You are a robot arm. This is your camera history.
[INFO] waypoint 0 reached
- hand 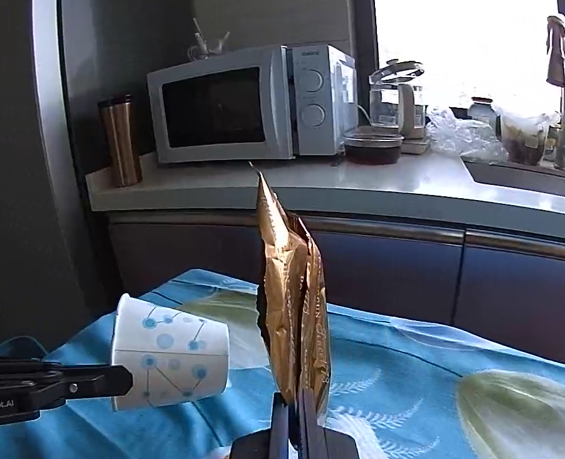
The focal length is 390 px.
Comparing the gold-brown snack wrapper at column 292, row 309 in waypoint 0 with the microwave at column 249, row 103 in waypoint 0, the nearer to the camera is the gold-brown snack wrapper.
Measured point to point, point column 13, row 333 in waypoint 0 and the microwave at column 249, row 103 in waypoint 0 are 40 inches apart.
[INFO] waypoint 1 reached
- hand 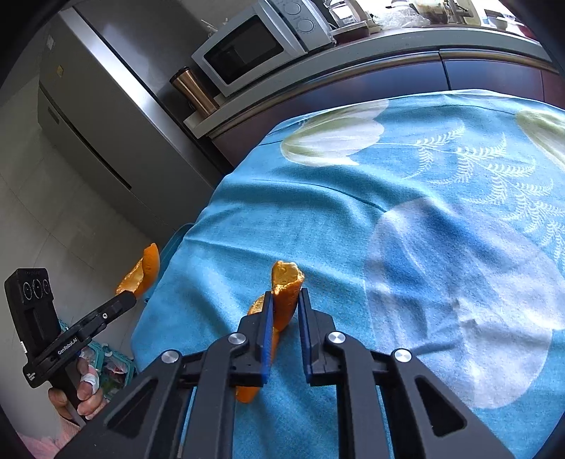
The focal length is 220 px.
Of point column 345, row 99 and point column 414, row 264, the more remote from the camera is point column 345, row 99.
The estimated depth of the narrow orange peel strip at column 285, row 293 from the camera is 5 inches.
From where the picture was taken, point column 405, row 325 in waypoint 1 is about 4 inches away.
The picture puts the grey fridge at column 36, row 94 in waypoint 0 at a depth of 25 inches.
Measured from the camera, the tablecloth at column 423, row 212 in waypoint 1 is 5 inches away.
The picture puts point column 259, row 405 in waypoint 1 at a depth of 4 inches.
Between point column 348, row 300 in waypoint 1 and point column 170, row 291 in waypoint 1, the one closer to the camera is point column 348, row 300 in waypoint 1.
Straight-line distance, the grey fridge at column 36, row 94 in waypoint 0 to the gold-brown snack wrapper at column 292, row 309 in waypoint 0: 31 inches.
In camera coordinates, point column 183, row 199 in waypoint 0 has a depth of 28 inches.
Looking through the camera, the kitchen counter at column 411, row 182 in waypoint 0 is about 25 inches away.
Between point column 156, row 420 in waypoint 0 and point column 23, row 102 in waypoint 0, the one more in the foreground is point column 156, row 420 in waypoint 0.
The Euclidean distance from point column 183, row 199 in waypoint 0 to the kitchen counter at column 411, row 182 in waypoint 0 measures 16 inches.
